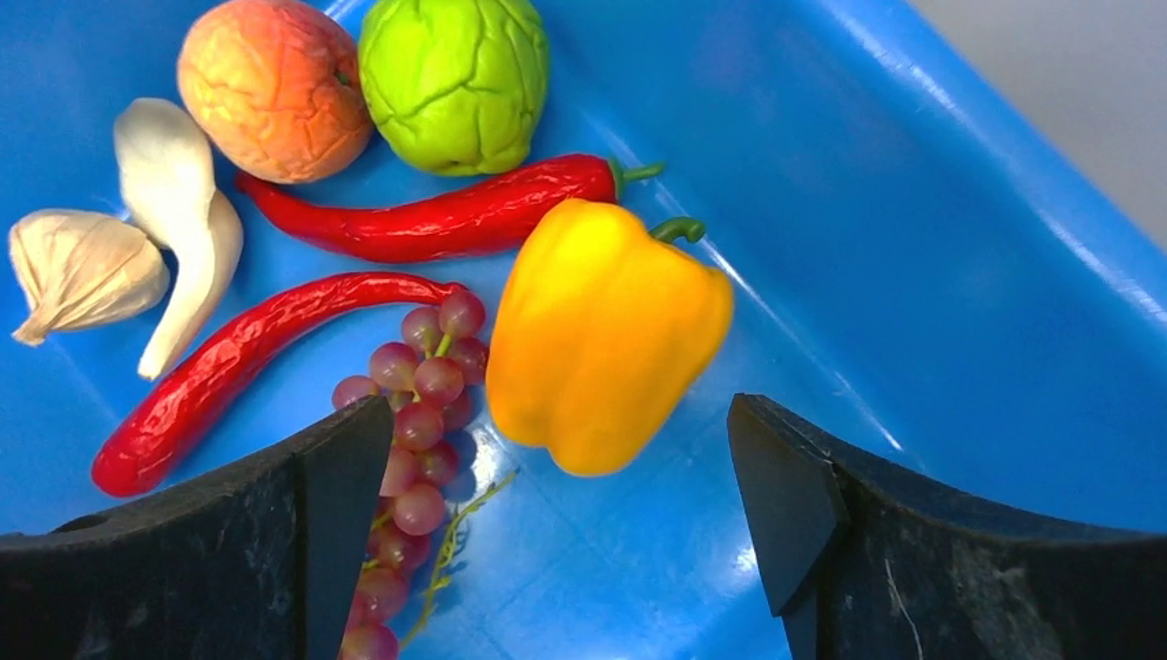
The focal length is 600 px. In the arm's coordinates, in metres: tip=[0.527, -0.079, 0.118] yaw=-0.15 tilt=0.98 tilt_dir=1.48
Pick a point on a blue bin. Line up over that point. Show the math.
Blue bin: pixel (950, 323)
Where the gripper would land: (574, 404)
Error right in the picture ~ 0.104 m
Error up in the picture ~ 0.022 m
Picture right, in the arm's axes = (cos(yaw), sin(yaw)) = (cos(-0.15), sin(-0.15)) = (0.989, -0.149)
Picture up, in the arm's axes = (-sin(yaw), cos(yaw)) = (0.149, 0.989)
Move = error right * picture right + error up * picture up = 0.104 * (0.989, -0.149) + 0.022 * (0.149, 0.989) = (0.106, 0.006) m
Target = tip + move = (0.527, -0.079) + (0.106, 0.006) = (0.633, -0.073) m
Length of the move = sqrt(0.106**2 + 0.006**2) = 0.106 m
Lined up before moving (within 0.02 m)? 0.106 >= 0.02, so no
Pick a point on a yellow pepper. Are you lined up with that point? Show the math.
Yellow pepper: pixel (614, 319)
Where the gripper would land: (574, 404)
Error right in the picture ~ 0.013 m
Error up in the picture ~ 0.025 m
Picture right, in the arm's axes = (cos(yaw), sin(yaw)) = (cos(-0.15), sin(-0.15)) = (0.989, -0.149)
Picture up, in the arm's axes = (-sin(yaw), cos(yaw)) = (0.149, 0.989)
Move = error right * picture right + error up * picture up = 0.013 * (0.989, -0.149) + 0.025 * (0.149, 0.989) = (0.017, 0.023) m
Target = tip + move = (0.527, -0.079) + (0.017, 0.023) = (0.544, -0.056) m
Length of the move = sqrt(0.017**2 + 0.023**2) = 0.029 m
Lined up (within 0.02 m)? 0.029 >= 0.02, so no
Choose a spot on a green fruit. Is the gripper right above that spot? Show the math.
Green fruit: pixel (452, 54)
Where the gripper would land: (574, 404)
Error right in the picture ~ -0.037 m
Error up in the picture ~ 0.110 m
Picture right, in the arm's axes = (cos(yaw), sin(yaw)) = (cos(-0.15), sin(-0.15)) = (0.989, -0.149)
Picture up, in the arm's axes = (-sin(yaw), cos(yaw)) = (0.149, 0.989)
Move = error right * picture right + error up * picture up = -0.037 * (0.989, -0.149) + 0.110 * (0.149, 0.989) = (-0.020, 0.114) m
Target = tip + move = (0.527, -0.079) + (-0.020, 0.114) = (0.507, 0.035) m
Length of the move = sqrt((-0.020)**2 + 0.114**2) = 0.116 m
Lined up (within 0.02 m)? 0.116 >= 0.02, so no
